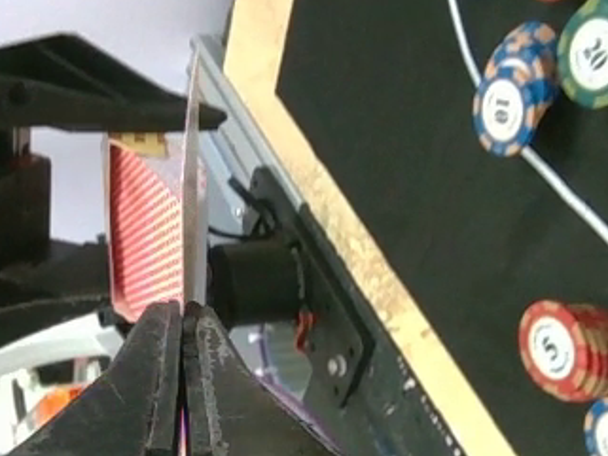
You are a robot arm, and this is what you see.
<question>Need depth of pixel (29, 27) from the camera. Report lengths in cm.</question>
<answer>72.0</answer>
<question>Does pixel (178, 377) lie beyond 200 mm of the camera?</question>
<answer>no</answer>
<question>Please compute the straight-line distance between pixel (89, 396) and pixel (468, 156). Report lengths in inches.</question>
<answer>14.3</answer>
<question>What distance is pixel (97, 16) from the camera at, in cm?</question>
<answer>74.2</answer>
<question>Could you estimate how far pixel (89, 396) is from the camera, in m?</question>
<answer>0.095</answer>
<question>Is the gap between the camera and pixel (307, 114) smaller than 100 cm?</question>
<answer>yes</answer>
